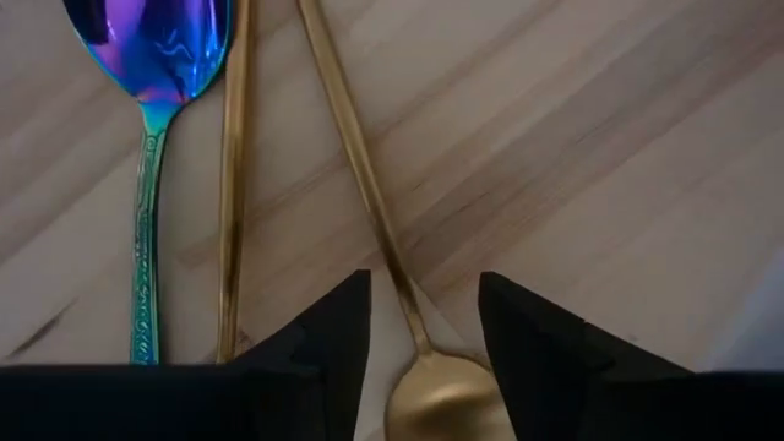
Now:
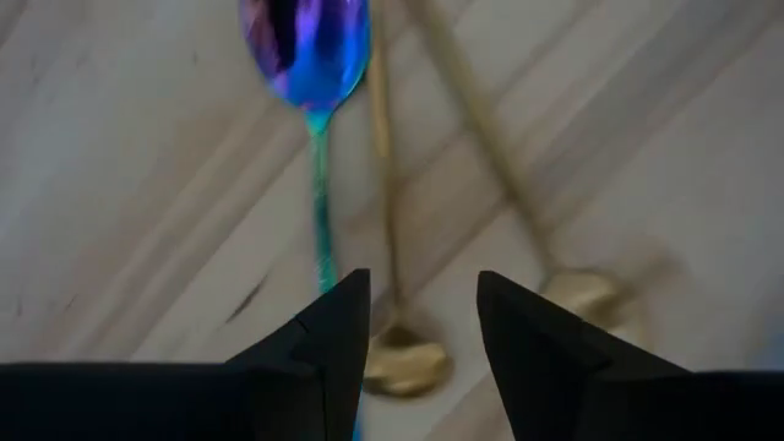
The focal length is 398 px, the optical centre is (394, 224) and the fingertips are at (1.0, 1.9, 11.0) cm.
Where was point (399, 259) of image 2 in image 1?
[238, 300]
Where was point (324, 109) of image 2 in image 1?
[167, 104]
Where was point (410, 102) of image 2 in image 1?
[280, 116]
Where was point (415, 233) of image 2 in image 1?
[261, 286]
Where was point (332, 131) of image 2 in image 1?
[176, 133]
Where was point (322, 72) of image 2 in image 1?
[166, 56]
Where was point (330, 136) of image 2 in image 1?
[171, 137]
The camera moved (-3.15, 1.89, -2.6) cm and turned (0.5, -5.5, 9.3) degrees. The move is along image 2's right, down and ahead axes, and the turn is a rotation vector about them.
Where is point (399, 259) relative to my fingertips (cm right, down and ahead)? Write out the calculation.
Match in image 1: (238, 300)
Lens distortion: small
Corrected for the turn = (238, 300) rotated by (-0.5, 5.5, -9.3) degrees = (294, 322)
Shift in x = 294 - 399 = -105 px
Pixels from centre = 294 - 394 = -100 px
Depth = (focal length × move right - pixels from centre × move ahead) / shift = (398 × (-3.15) - (-100) × (-2.6)) / (-105) = (-1253.7 - 260) / (-105) = -1513.7 / (-105) = 14.4 cm
Right of the camera = (x - centre x) × depth / focal length = (399 - 394) × 14.4 / 398 = 0.2 cm
Down from the camera = (y - centre y) × depth / focal length = (259 - 224) × 14.4 / 398 = 1.3 cm
Offset = (right, down, depth) - fingertips = (0.2, 1.3, 14.4) - (1.0, 1.9, 11.0) = (-0.8, -0.6, 3.4) cm
Is that point where the fingertips would close? no
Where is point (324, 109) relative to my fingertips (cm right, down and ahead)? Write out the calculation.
Match in image 1: (167, 104)
Lens distortion: small
Corrected for the turn = (167, 104) rotated by (-0.5, 5.5, -9.3) degrees = (200, 147)
Shift in x = 200 - 324 = -124 px
Pixels from centre = 200 - 394 = -194 px
Depth = (focal length × move right - pixels from centre × move ahead) / shift = (398 × (-3.15) - (-194) × (-2.6)) / (-124) = (-1253.7 - 504.4) / (-124) = -1758.1 / (-124) = 14.2 cm
Right of the camera = (x - centre x) × depth / focal length = (324 - 394) × 14.2 / 398 = -2.5 cm
Down from the camera = (y - centre y) × depth / focal length = (109 - 224) × 14.2 / 398 = -4.1 cm
Offset = (right, down, depth) - fingertips = (-2.5, -4.1, 14.2) - (1.0, 1.9, 11.0) = (-3.5, -6.0, 3.2) cm
Is that point where the fingertips would close? no
